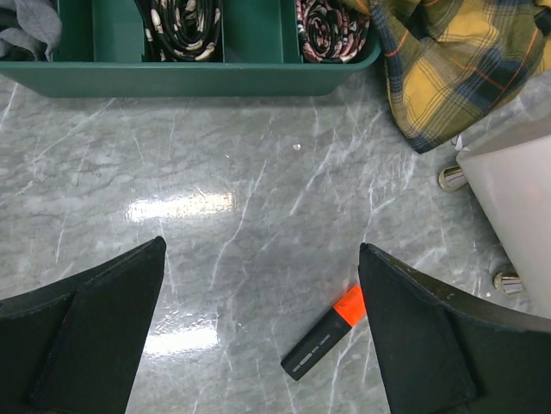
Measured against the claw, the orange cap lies right.
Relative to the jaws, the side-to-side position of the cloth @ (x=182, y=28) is 7.5 cm left.
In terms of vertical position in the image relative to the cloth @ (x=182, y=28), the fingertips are further down.
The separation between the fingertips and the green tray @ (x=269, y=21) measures 27.1 cm.
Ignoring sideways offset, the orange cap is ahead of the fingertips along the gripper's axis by 5.2 cm.
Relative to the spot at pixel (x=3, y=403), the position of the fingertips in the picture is higher.
